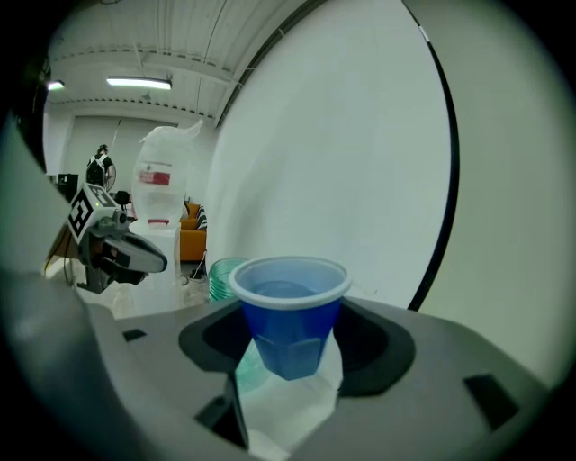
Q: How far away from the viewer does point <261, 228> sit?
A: 34.9 centimetres
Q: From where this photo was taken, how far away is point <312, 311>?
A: 6.2 centimetres
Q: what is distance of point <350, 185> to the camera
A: 16.5 centimetres
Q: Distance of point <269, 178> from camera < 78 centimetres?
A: yes
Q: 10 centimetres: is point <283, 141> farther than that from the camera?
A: yes
